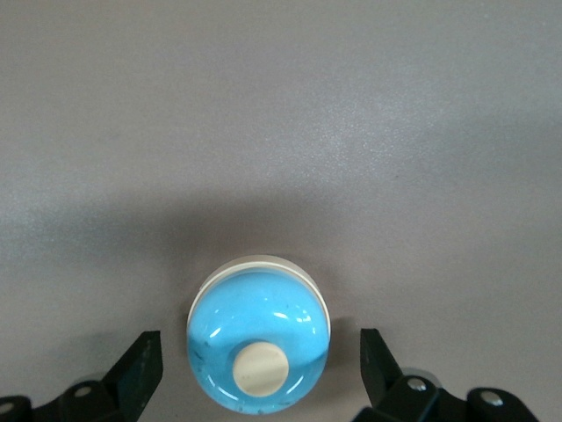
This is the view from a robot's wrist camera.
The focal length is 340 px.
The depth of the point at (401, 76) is 6.1 inches.
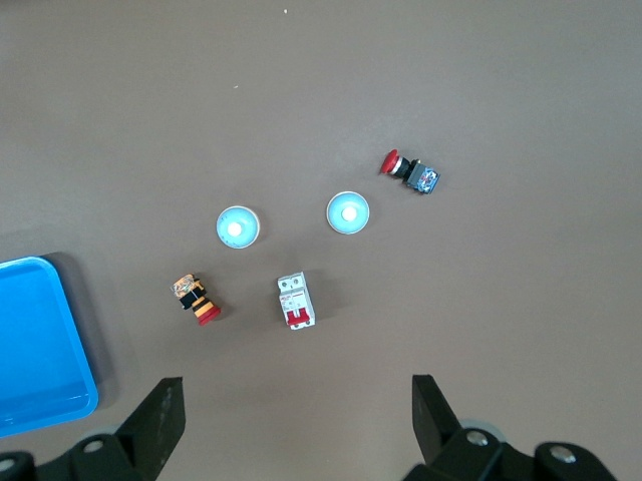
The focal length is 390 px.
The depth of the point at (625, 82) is 22.2 inches.
